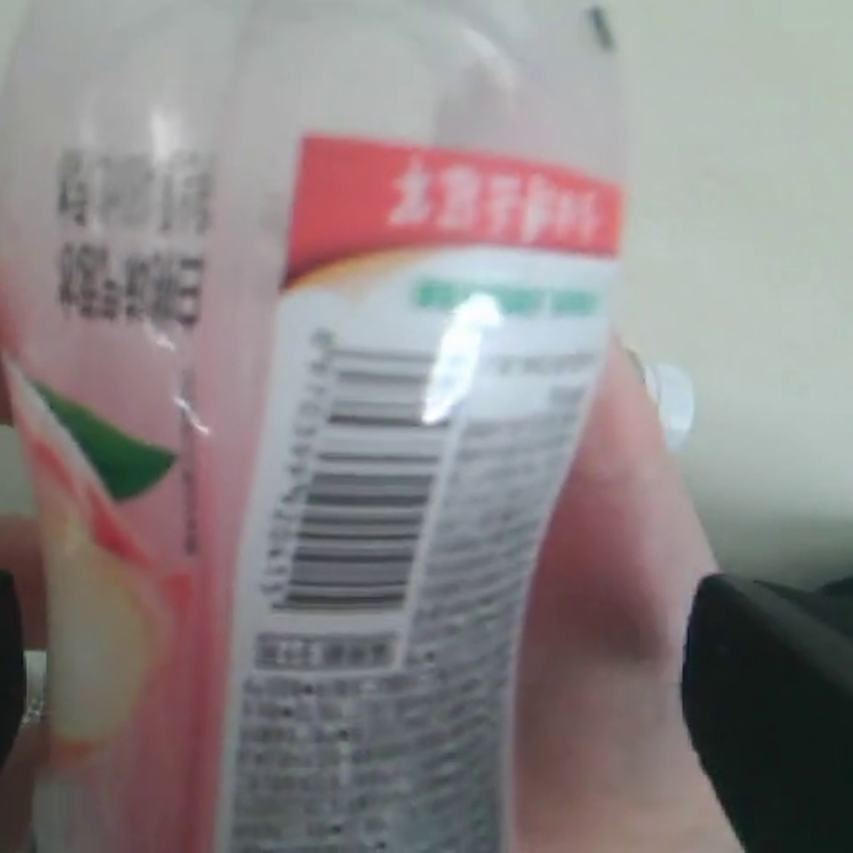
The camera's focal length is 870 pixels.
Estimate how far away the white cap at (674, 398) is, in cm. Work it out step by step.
True size ≈ 2.2 cm
Edge pixels: (661, 362), (687, 434)
Apparent size = √((687 - 661)² + (434 - 362)²) = 77 px
Distance = focal length × true size / apparent size = 870 × 2.2 / 77 = 24.9 cm
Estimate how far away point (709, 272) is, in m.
0.291
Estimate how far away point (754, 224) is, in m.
0.294
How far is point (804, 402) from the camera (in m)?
0.304
